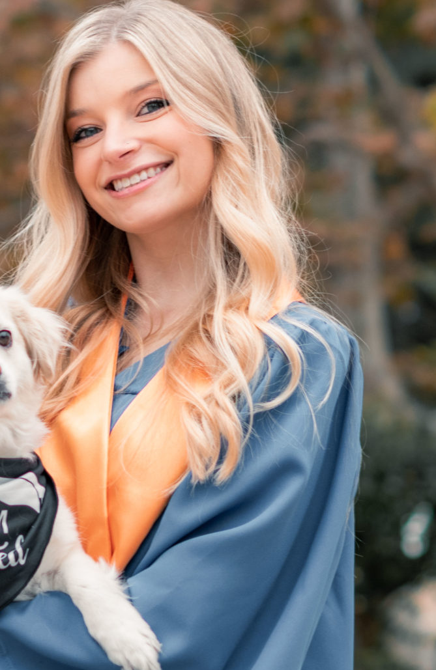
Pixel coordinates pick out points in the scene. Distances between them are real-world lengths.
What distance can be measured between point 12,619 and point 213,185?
0.82m

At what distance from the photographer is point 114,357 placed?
9.35 ft

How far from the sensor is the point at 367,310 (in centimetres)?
1246

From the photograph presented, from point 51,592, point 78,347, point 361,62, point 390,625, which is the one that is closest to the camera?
point 51,592

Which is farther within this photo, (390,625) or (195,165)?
(390,625)

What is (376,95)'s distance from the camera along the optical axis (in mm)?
13244

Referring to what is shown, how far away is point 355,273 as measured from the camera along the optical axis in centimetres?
1301

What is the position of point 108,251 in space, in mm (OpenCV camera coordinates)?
(-199, -153, 3188)

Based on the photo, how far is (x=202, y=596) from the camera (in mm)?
2401

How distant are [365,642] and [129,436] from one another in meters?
7.49

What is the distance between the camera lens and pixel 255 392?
8.45 ft

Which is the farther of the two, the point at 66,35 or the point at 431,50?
the point at 431,50

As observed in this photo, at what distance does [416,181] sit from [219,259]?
968 centimetres

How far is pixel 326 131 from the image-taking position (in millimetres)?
11578

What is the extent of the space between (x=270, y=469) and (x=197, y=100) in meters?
0.70

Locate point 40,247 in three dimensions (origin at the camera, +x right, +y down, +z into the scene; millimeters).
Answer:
(-323, -160, 3177)

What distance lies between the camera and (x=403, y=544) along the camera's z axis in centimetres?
960

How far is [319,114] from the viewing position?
13192 millimetres

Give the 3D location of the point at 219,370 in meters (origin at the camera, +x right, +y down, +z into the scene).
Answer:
(0.00, 0.05, 2.62)

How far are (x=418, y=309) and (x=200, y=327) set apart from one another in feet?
47.4

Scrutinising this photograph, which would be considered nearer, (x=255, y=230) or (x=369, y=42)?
(x=255, y=230)

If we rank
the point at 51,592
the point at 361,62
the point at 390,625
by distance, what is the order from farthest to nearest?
the point at 361,62, the point at 390,625, the point at 51,592

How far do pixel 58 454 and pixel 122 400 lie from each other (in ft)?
0.43
